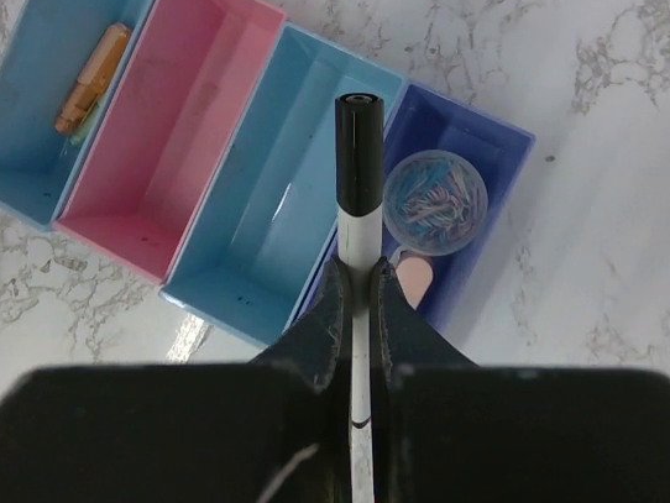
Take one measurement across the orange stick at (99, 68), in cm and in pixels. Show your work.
Physical span ≈ 8.4 cm
Edges: (63, 133), (124, 26)
Span in pixels = √((124 - 63)² + (133 - 26)²) = 123 px
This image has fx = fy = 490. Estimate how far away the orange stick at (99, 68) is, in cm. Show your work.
Distance = focal length · physical span / span in pixels = 490 · 8.4 / 123 = 33.5 cm
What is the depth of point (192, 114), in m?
0.337
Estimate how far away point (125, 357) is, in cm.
35.3
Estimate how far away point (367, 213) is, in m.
0.128
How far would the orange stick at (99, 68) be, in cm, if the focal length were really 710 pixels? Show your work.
Distance = focal length · physical span / span in pixels = 710 · 8.4 / 123 = 48.5 cm
